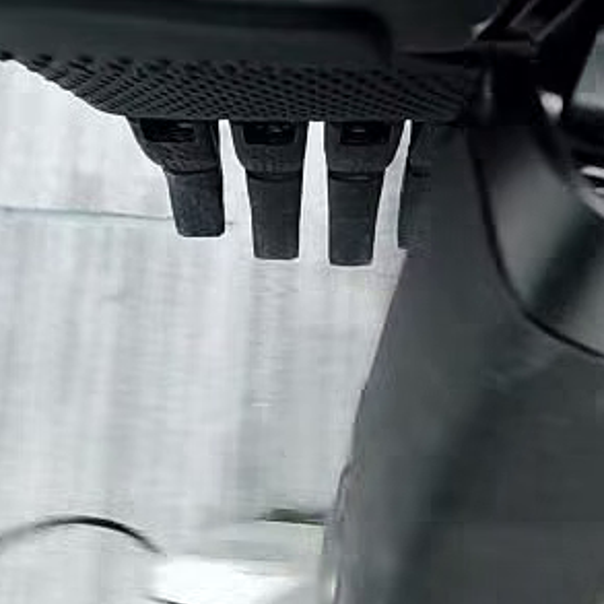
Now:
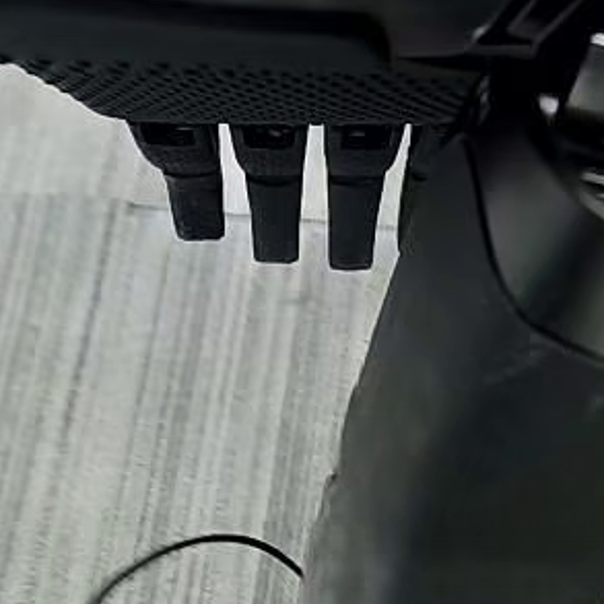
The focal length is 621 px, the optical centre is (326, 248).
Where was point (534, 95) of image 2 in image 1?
on the gripper
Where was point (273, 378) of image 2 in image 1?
[90, 375]
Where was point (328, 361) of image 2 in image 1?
[147, 355]
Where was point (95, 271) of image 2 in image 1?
out of view
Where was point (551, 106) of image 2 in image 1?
on the gripper
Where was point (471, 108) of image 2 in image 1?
on the gripper
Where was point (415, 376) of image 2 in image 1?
on the gripper
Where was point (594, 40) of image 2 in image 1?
on the gripper
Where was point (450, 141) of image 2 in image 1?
on the gripper
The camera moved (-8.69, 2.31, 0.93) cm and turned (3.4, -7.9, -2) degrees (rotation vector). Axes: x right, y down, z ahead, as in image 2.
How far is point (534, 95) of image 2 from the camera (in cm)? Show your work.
In image 1: it moves with the camera, so can't triangulate
Depth by eye ≈ 6.1 cm
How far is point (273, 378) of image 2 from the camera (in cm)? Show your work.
In image 1: (90, 375)
Lens distortion: small
Corrected for the turn = (90, 375) rotated by (-3.4, 7.9, 2) degrees = (177, 401)
Parallax in x = 177 - 273 = -96 px
Pixels from centre = 177 - 326 = -149 px
Depth = (focal length · move right - pixels from centre · move ahead) / parallax = (621 · (-8.69) - (-149) · 0.93) / (-96) = (-5396.49 - (-138.57)) / (-96) = -5257.92 / (-96) = 54.8 cm
